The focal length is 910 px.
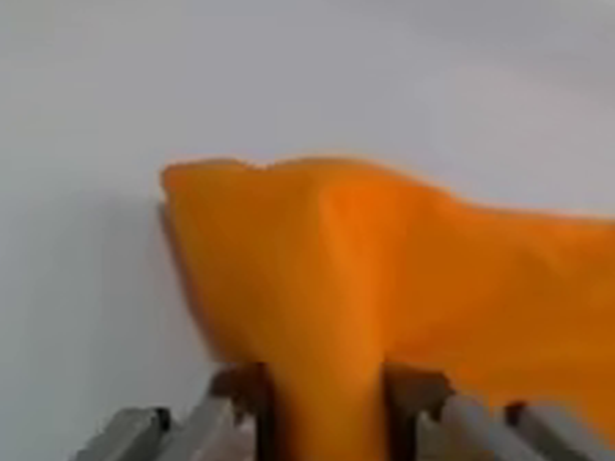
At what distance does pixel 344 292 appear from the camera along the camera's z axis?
0.250 metres

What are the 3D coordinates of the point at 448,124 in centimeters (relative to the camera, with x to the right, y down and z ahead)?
(6.0, -4.5, 38.8)

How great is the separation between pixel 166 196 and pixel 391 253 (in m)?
0.070

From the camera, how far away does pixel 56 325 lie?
22.8 centimetres

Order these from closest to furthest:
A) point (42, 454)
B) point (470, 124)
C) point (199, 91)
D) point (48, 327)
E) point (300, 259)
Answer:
point (42, 454), point (48, 327), point (300, 259), point (199, 91), point (470, 124)

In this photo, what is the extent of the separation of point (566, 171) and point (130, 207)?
0.206m

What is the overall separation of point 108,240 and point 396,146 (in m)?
0.141

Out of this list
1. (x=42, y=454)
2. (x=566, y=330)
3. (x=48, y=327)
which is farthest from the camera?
(x=566, y=330)

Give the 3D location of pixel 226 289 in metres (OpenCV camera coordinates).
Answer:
(-0.023, 0.016, 0.258)

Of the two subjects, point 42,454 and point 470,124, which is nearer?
point 42,454

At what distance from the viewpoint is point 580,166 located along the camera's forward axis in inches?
15.88

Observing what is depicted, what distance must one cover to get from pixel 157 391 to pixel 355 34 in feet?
0.804

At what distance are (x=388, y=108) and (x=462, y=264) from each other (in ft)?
0.379

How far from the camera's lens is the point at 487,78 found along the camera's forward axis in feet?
1.437

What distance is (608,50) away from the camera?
52.8cm

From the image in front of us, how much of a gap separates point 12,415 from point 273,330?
0.073 metres

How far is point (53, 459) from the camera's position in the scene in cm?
20.0

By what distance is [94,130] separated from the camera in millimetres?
295

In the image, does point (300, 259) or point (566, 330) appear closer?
point (300, 259)

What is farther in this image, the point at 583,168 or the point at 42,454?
the point at 583,168

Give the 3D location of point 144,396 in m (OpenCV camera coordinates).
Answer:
(-0.040, 0.040, 0.222)

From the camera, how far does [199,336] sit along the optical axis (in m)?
0.247

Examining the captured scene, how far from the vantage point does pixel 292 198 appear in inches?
10.23
